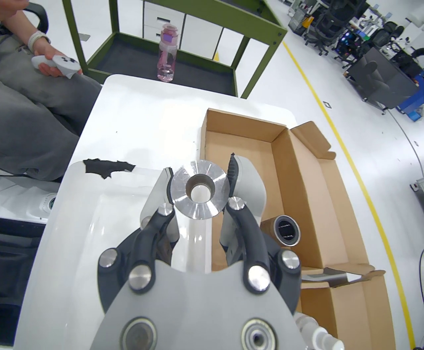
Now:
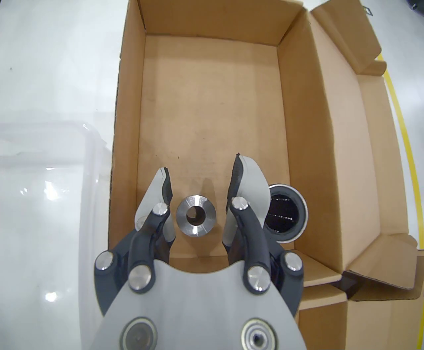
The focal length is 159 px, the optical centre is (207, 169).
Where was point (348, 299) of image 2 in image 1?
[330, 286]
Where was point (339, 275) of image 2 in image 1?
[321, 269]
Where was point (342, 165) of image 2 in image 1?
[313, 208]
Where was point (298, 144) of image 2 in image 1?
[288, 197]
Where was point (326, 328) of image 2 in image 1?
[321, 317]
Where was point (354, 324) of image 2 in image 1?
[338, 308]
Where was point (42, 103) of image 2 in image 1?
[138, 159]
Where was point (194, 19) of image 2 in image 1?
[230, 127]
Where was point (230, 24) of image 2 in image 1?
[248, 131]
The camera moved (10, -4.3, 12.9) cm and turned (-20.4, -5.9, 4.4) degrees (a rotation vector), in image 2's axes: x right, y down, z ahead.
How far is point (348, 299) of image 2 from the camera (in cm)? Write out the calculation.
Same point in image 1: (330, 286)
Lens distortion: too large to triangulate
Estimated depth ≈ 13.9 cm
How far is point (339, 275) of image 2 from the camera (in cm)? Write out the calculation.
Same point in image 1: (321, 269)
Lens distortion: too large to triangulate
Estimated depth ≈ 13.9 cm
